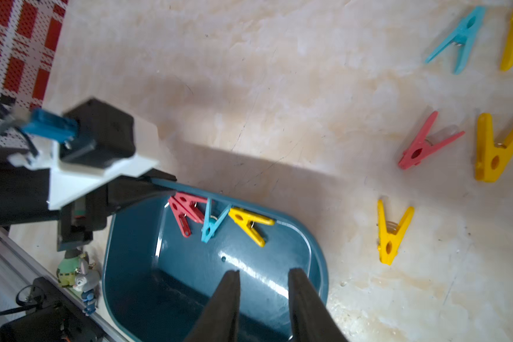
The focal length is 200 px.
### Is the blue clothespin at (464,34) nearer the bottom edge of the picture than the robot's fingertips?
no

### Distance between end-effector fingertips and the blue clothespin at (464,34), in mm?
267

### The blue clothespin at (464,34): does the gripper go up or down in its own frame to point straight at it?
up

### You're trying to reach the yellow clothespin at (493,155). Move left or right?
right

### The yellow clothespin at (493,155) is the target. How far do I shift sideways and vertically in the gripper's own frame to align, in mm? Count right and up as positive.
(197, 26)

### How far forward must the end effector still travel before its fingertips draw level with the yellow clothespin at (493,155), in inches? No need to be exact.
4

